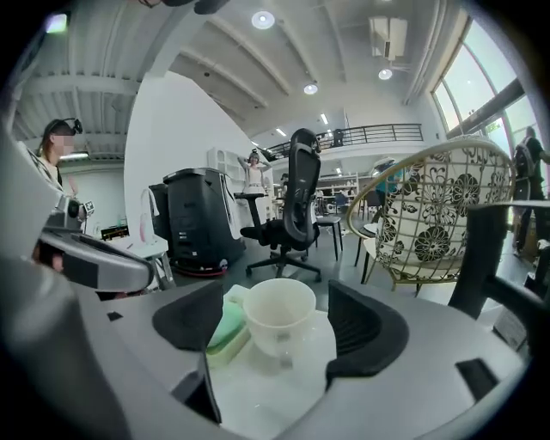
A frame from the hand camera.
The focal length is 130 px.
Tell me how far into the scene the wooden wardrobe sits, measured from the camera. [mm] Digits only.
No wooden wardrobe in this image.
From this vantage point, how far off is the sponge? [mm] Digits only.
147
